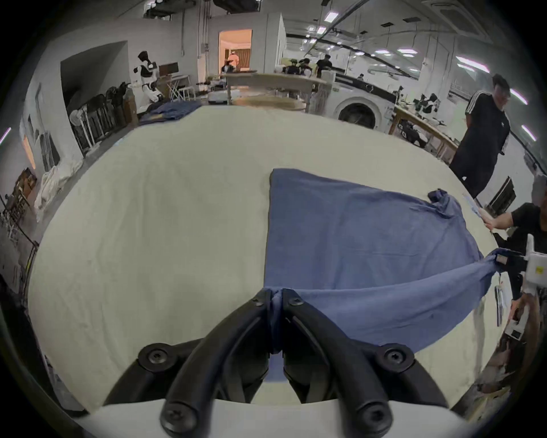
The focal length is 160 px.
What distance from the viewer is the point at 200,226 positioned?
21.8 cm

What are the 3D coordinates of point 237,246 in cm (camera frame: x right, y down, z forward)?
(-4.8, 3.5, 20.6)

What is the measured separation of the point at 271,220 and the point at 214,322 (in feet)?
0.506

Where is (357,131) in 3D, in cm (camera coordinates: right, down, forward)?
(38.1, -40.0, 60.7)

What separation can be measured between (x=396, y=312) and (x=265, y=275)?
174mm

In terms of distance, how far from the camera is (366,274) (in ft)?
0.621

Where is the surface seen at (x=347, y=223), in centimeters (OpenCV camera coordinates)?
(11.6, 0.6, 24.1)

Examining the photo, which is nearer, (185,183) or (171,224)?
(171,224)

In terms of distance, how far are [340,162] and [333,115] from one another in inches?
41.59

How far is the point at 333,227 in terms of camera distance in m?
0.234

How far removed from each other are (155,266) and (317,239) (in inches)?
8.82

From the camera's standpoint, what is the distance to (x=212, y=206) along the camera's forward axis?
0.801ft

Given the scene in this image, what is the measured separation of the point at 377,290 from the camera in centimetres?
15.9

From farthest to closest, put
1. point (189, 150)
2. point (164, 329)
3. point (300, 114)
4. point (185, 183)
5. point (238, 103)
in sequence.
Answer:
1. point (238, 103)
2. point (300, 114)
3. point (189, 150)
4. point (185, 183)
5. point (164, 329)

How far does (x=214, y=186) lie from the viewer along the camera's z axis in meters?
0.272

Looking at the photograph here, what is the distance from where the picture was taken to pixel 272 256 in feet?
0.658

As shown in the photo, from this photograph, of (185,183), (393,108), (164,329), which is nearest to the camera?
(164,329)

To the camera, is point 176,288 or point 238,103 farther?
point 238,103

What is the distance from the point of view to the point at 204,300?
158 millimetres

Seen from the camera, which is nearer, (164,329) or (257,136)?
(164,329)

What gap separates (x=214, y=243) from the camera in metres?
0.205

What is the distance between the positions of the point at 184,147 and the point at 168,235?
0.280 m

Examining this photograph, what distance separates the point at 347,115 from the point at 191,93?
3655 millimetres
